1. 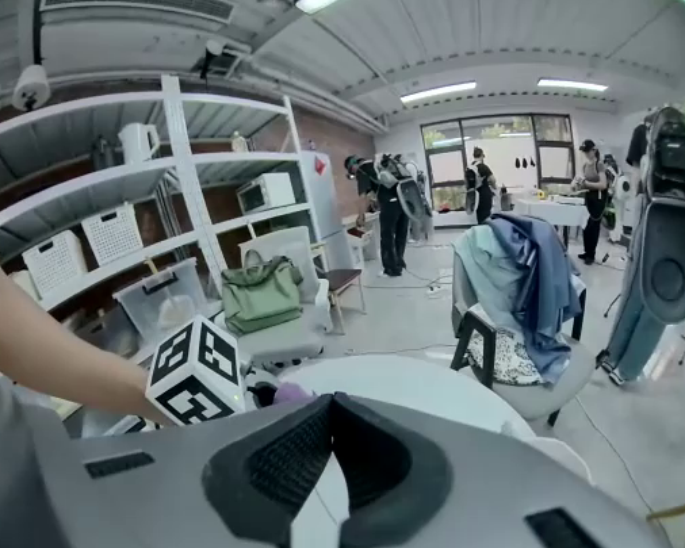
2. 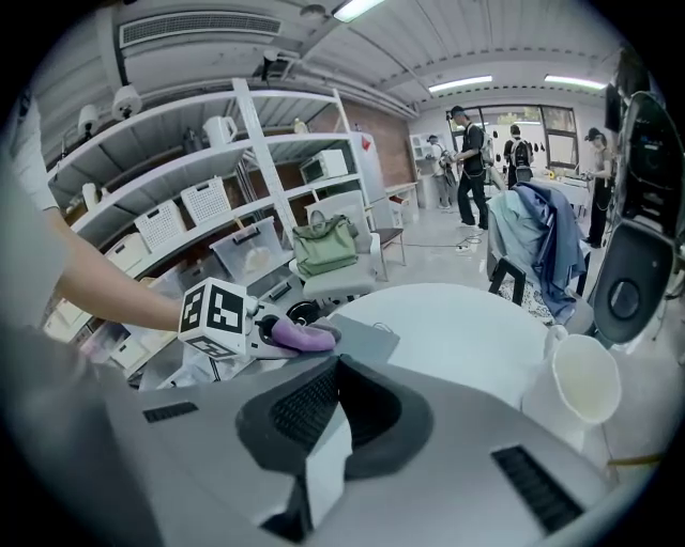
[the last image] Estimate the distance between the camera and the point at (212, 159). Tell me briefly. Maybe 0.72 m.
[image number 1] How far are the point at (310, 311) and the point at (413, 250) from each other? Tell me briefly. Around 2.75 m.
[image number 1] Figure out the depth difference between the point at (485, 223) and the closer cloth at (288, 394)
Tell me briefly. 0.50 m behind.
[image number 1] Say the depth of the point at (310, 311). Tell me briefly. Roughly 1.11 m from the viewpoint.
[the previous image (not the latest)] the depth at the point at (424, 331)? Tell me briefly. About 1.43 m.
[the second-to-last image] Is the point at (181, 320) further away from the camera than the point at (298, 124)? No.
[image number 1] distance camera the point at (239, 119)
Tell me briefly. Estimated at 1.37 m.
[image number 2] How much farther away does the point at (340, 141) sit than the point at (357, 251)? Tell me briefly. Around 0.20 m deeper.
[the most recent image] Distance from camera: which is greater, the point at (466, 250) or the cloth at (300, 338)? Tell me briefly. The point at (466, 250).
